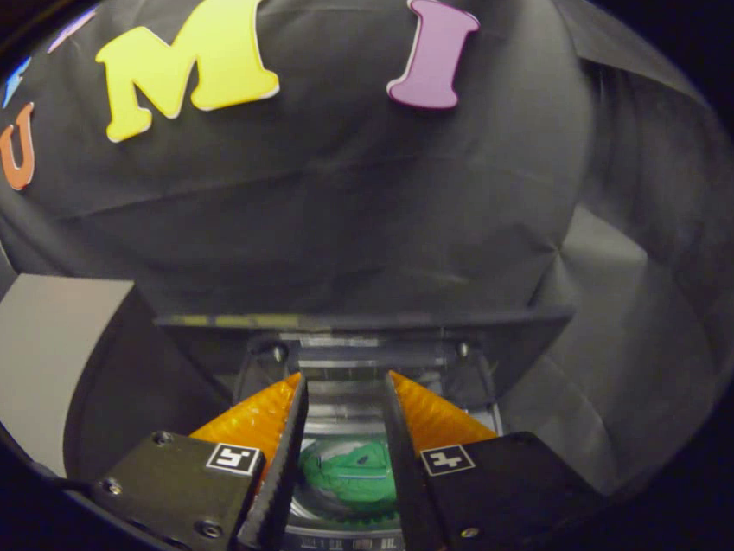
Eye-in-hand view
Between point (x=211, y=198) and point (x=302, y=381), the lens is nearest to point (x=302, y=381).
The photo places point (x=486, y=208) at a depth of fifty-six centimetres.
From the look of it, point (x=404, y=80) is thirty-five centimetres from the camera.
